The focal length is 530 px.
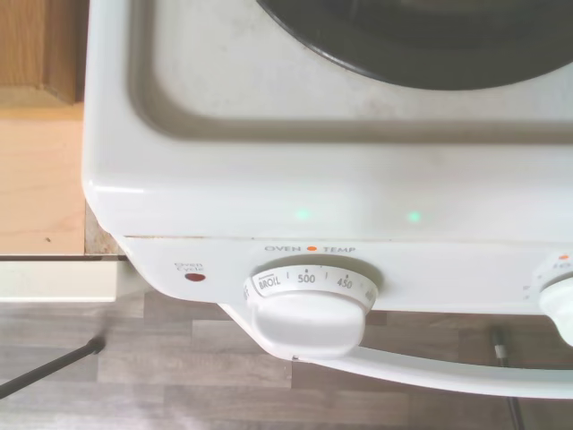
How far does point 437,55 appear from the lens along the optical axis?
0.208 meters

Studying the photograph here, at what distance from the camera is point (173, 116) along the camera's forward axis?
0.206 metres

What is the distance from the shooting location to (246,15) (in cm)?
21.1

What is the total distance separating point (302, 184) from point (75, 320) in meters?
1.006

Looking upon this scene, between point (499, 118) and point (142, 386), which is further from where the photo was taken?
point (142, 386)

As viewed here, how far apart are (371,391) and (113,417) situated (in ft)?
1.686

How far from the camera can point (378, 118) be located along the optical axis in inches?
8.23

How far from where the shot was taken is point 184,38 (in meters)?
0.210

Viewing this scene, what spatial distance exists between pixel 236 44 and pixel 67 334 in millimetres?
1012

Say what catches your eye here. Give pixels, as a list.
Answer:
- oven temperature knob (309,305)
- dark burner (430,40)

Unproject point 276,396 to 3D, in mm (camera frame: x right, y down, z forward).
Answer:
(-35, 354, 1072)

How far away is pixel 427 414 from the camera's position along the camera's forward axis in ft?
3.514

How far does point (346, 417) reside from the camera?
3.510 ft

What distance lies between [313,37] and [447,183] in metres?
0.075

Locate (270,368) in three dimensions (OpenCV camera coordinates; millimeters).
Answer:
(-46, 301, 1075)

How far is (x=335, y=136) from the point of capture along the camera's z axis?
0.208m

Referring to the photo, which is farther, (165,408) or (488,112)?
(165,408)
